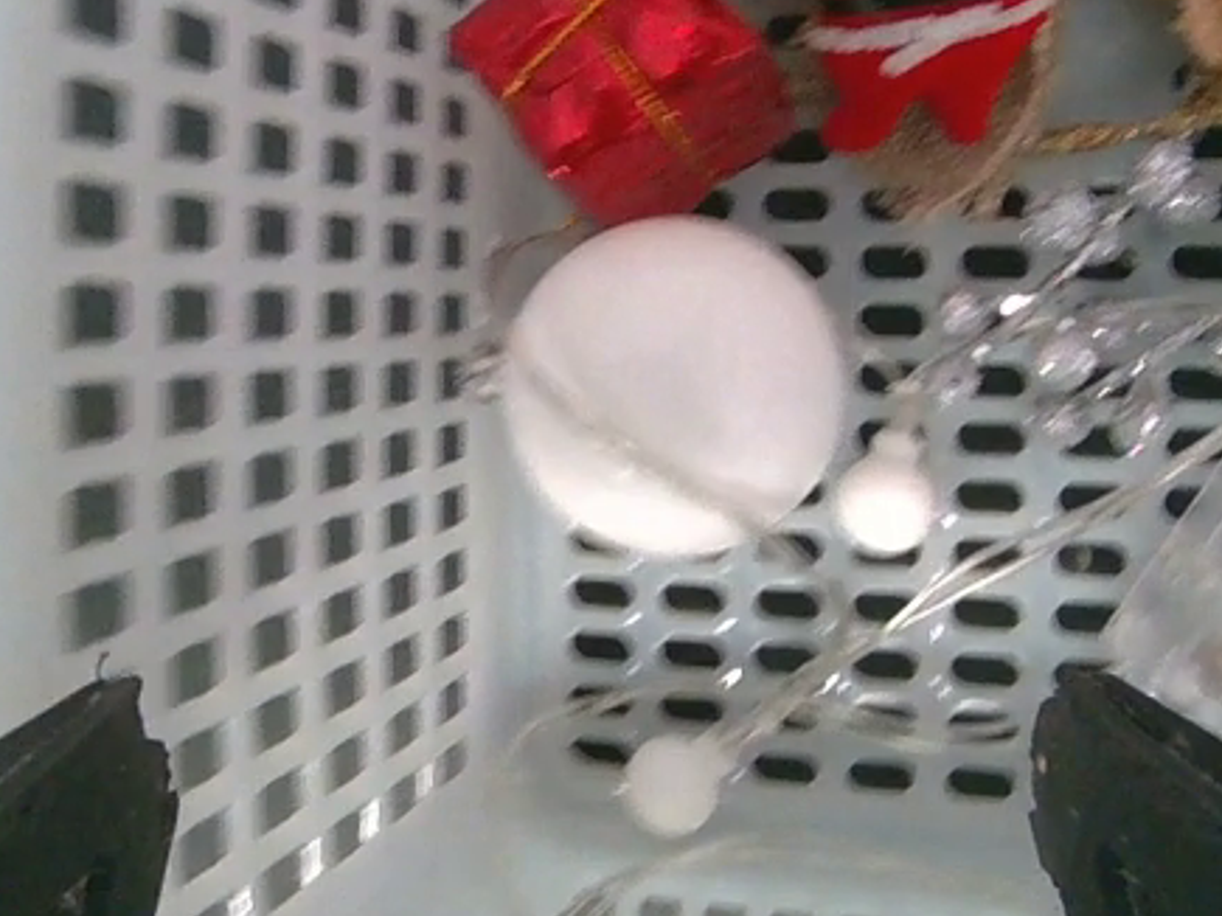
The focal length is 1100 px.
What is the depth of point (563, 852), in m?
0.18
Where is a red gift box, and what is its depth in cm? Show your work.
Location: (641, 94)
Opposite edges: (534, 152), (720, 1)
Span in the image = √((720 − 534)² + (152 − 1)²) = 240 px
True span ≈ 3.3 cm
Distance from the camera = focal length × true span / span in the image = 1100 × 3.3 / 240 = 15.1 cm
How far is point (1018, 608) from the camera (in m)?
0.18
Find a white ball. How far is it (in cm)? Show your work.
Location: (678, 327)
Opposite edges: (554, 507), (793, 268)
Span in the image = √((793 − 554)² + (507 − 268)²) = 338 px
True span ≈ 4.8 cm
Distance from the camera = focal length × true span / span in the image = 1100 × 4.8 / 338 = 15.6 cm
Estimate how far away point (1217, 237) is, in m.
0.17
